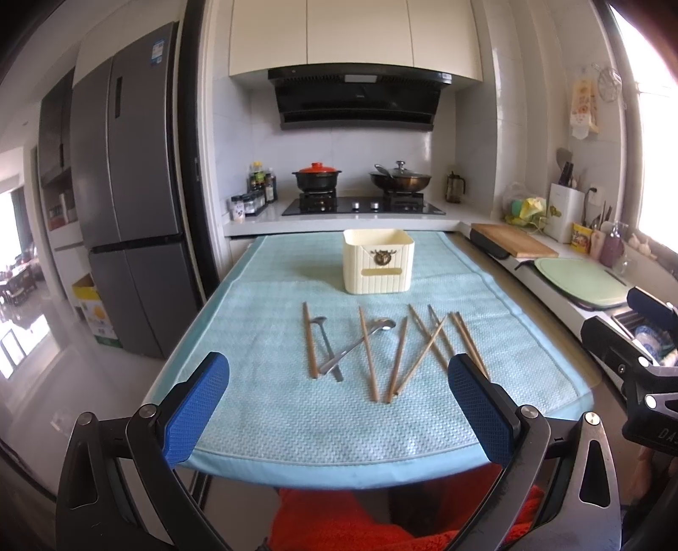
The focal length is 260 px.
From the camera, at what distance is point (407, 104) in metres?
1.169

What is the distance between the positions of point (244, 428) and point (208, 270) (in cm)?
91.9

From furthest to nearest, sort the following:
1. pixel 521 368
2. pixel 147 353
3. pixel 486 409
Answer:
pixel 147 353, pixel 521 368, pixel 486 409

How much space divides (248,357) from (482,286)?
615 millimetres

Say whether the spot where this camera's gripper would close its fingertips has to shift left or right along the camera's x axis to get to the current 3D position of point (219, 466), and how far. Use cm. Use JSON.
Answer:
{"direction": "left", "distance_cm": 15.7}

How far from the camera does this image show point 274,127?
4.455ft

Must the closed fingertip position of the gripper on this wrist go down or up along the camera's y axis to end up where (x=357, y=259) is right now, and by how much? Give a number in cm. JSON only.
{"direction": "up", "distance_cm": 8.3}

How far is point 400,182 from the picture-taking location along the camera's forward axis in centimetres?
115.0

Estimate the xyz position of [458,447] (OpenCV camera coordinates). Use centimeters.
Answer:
(16.3, 22.3, 27.1)

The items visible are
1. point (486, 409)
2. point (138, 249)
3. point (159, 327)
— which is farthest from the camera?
point (159, 327)

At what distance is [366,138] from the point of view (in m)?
1.401

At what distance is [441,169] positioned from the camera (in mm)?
1471

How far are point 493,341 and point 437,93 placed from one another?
4.348 feet

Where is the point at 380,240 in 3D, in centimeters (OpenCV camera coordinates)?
(11.6, -10.8, 69.4)

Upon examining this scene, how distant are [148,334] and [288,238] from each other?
110.5 cm

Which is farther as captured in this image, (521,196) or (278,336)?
(521,196)

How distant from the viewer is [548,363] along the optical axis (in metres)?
0.366

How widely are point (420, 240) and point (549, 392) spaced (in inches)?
29.63

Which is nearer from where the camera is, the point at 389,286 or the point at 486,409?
the point at 486,409

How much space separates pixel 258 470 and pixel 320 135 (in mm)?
1588

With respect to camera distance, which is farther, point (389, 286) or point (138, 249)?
point (138, 249)

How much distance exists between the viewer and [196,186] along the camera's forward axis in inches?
35.43

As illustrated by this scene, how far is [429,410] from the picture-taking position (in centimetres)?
32.8

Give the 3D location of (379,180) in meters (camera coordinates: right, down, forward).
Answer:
(0.206, -0.493, 1.212)

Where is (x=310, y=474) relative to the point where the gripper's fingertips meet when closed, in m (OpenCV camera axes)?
(-0.033, 0.208, 0.130)

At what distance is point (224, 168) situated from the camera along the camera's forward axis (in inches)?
40.49

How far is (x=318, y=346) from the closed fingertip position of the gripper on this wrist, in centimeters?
35.2
